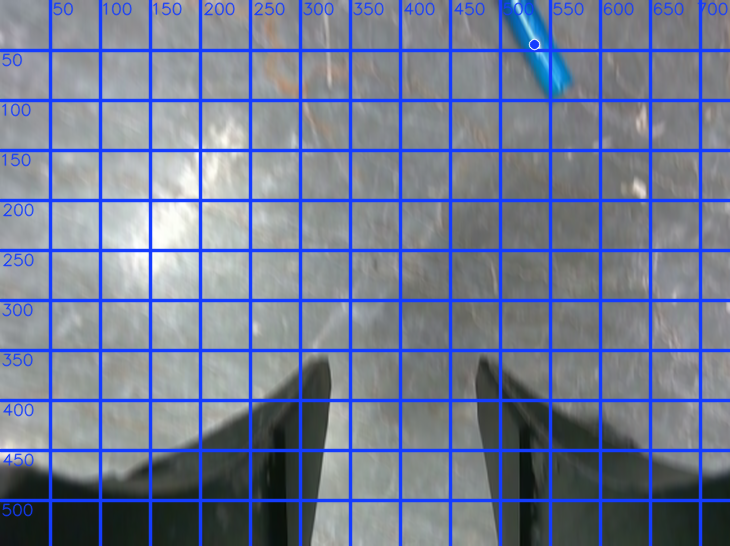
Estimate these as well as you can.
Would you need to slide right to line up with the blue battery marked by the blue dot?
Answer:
Yes.
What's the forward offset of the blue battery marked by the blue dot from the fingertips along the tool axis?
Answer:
3.8 in from the fingertips.
